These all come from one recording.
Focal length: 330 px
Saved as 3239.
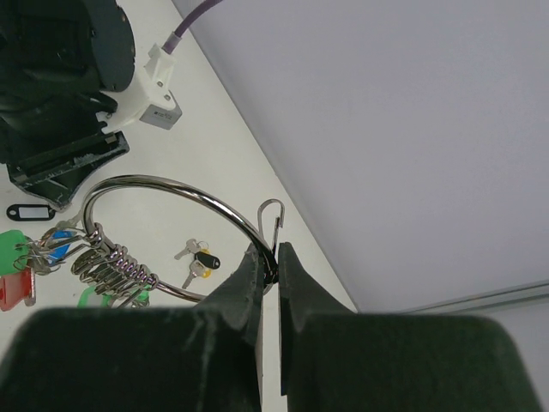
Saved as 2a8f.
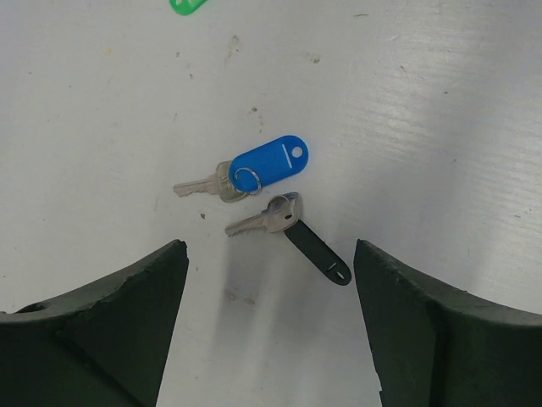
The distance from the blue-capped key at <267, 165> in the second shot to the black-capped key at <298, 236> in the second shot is 4.3 cm.
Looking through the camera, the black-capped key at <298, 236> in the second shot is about 18.3 cm away.
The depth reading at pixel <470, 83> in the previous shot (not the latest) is 58.7 cm.
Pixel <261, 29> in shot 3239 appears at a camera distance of 72.9 cm.
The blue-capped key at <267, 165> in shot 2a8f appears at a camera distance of 18.6 cm.
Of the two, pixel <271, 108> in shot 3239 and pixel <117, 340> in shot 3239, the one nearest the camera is pixel <117, 340> in shot 3239.
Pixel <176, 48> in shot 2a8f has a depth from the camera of 20.4 cm.
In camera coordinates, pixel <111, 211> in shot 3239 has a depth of 47.4 cm.
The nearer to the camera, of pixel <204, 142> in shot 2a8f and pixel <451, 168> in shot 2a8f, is pixel <451, 168> in shot 2a8f.
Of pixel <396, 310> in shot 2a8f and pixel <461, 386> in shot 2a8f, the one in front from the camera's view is pixel <461, 386> in shot 2a8f.
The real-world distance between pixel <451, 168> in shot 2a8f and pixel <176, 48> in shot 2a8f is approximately 17.2 cm.
